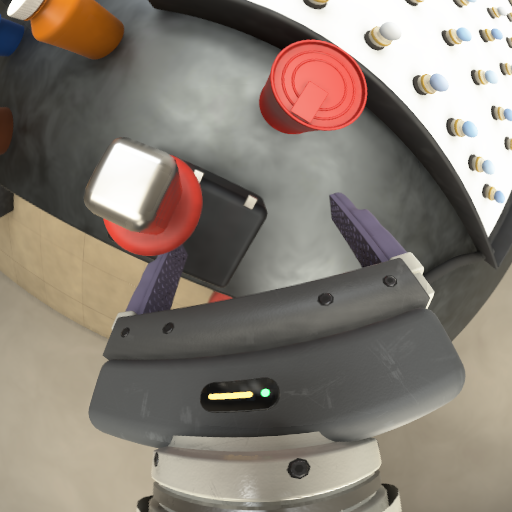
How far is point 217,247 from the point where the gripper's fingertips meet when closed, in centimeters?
4.6

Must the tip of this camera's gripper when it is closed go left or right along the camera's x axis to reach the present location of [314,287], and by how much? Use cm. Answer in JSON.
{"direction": "right", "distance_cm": 1.9}

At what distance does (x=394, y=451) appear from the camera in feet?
3.345

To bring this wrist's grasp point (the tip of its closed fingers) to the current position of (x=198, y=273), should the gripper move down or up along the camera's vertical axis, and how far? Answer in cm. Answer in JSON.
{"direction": "down", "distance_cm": 3.7}

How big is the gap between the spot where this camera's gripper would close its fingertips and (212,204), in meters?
0.039

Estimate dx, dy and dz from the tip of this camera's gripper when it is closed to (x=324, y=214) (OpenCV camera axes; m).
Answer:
(0.076, -0.024, 0.076)

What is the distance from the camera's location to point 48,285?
3.555ft

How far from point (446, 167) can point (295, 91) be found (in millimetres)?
181

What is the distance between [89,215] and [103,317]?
56.60 inches

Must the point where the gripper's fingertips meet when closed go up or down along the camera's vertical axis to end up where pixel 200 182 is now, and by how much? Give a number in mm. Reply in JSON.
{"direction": "up", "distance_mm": 35}

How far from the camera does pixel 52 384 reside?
31.26 inches

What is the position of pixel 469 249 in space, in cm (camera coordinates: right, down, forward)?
(39.9, -1.2, 27.0)

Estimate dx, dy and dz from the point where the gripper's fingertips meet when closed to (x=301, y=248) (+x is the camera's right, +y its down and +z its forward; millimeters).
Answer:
(54, 13, 95)

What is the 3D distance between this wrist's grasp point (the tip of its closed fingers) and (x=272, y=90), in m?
0.090

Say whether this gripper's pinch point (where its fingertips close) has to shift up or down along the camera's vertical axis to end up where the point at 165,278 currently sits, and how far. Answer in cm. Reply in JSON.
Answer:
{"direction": "down", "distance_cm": 3.5}

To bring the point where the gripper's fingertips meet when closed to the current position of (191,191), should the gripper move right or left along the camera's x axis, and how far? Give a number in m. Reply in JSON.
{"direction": "left", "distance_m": 0.018}

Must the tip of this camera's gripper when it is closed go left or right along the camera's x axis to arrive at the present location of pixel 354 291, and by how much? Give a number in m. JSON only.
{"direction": "right", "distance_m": 0.030}

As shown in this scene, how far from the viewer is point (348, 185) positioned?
0.212m

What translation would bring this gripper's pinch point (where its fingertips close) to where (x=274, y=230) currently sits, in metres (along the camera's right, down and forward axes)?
(0.022, -0.006, 0.082)

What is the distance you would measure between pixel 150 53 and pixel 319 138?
192 mm
